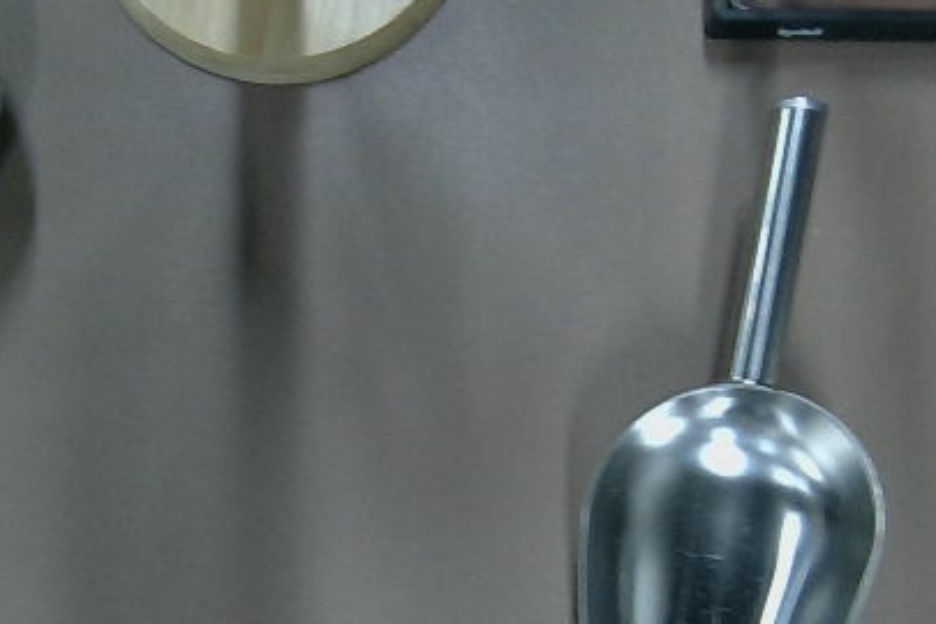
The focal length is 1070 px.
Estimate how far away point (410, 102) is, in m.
0.41
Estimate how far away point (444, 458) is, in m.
0.40
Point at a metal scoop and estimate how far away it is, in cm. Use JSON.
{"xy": [726, 592], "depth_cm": 37.2}
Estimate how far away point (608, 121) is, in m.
0.41
